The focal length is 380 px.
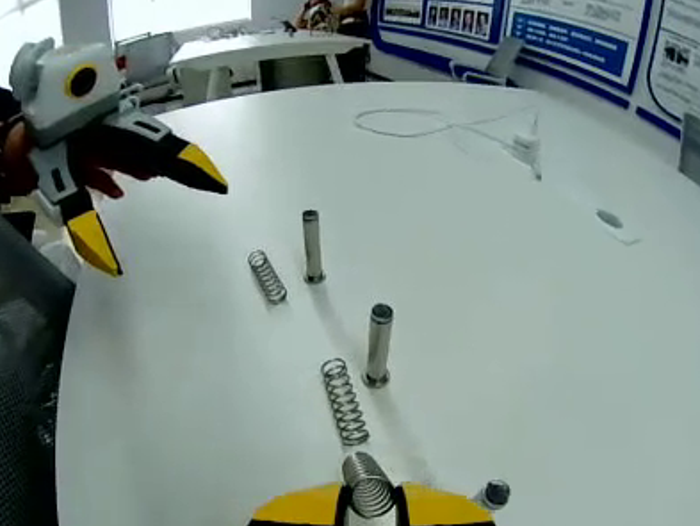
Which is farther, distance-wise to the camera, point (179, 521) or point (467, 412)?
point (467, 412)

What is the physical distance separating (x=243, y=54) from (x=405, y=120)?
170.5 centimetres

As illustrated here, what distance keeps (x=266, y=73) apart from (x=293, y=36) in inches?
35.55

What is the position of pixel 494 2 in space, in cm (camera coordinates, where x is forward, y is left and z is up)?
(229.4, -107.0, 210.5)

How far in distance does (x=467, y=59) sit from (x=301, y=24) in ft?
5.134

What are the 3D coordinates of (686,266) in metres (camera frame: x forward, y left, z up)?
(0.335, -0.423, 0.012)

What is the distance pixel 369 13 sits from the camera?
4.078m

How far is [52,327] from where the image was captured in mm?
256

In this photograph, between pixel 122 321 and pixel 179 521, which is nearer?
pixel 179 521

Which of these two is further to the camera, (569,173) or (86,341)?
(569,173)

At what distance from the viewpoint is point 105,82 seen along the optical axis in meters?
0.216

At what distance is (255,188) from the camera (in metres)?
0.414

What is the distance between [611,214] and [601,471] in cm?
37.0

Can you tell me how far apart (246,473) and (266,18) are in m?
4.706

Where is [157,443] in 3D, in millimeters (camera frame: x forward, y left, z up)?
(181, 115, -101)

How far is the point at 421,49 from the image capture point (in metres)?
3.376

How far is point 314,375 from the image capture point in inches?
8.81

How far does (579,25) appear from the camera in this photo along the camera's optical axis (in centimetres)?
170.7

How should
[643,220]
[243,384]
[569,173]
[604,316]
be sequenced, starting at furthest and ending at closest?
[569,173], [643,220], [604,316], [243,384]

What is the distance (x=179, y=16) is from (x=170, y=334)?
14.860ft

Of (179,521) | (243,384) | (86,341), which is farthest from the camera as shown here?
(86,341)

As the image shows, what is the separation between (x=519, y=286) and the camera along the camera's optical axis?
0.292 m

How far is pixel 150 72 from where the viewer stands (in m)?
2.608
